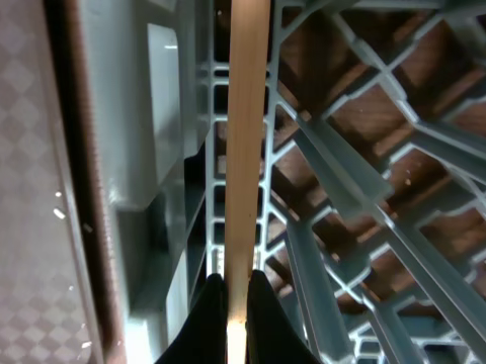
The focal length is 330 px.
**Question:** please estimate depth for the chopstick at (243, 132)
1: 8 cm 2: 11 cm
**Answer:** 1

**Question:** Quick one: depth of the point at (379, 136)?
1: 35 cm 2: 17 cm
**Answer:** 2

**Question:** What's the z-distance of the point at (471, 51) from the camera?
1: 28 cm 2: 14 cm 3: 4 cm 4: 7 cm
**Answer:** 2

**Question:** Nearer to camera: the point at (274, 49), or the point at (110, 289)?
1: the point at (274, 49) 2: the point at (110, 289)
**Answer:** 1

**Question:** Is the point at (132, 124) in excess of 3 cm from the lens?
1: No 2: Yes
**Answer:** 2

